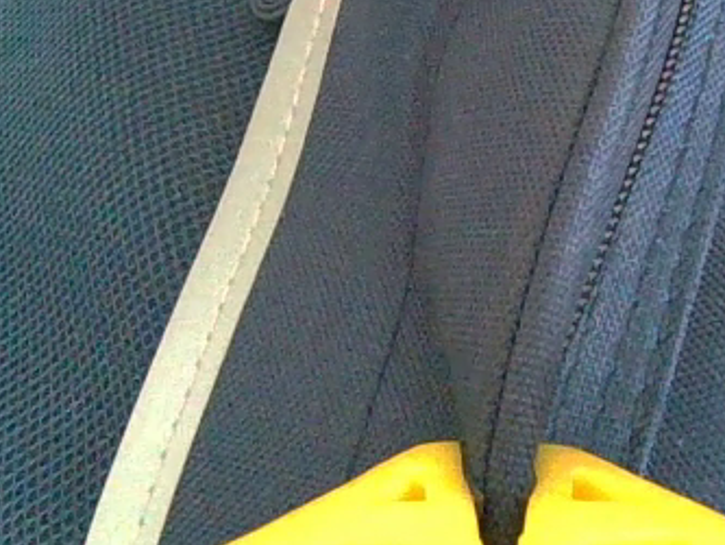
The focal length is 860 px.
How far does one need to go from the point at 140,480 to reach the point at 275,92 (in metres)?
0.059

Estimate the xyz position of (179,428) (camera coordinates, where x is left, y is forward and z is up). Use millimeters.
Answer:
(25, 127, -21)

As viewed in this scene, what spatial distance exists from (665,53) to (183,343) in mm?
78

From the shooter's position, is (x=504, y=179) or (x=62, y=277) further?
(x=62, y=277)

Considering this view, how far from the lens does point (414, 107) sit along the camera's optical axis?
120 millimetres

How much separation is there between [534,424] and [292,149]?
2.40 inches

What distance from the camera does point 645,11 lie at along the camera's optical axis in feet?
0.306

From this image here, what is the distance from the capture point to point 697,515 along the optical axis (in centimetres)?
7.4

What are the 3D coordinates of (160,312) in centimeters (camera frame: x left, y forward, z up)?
(2.9, 13.3, -0.6)

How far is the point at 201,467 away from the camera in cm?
12.3

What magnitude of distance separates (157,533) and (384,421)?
36 mm

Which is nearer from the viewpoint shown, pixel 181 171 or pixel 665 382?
pixel 665 382

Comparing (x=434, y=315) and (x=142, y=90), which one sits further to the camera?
(x=142, y=90)

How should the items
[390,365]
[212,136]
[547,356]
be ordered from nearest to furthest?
[547,356]
[390,365]
[212,136]

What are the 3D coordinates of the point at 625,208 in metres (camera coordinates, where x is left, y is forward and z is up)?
(-0.029, 0.091, 0.007)

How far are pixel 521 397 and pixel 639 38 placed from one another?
42 millimetres

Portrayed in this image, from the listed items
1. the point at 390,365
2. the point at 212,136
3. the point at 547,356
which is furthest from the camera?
the point at 212,136

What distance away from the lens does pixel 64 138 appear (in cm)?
14.6

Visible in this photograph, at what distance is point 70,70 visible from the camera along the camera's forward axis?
0.488 ft

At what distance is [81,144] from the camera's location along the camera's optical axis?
0.473ft

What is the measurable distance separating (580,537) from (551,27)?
5.8cm

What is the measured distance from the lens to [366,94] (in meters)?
0.125

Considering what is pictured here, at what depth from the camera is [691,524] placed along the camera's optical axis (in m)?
0.073
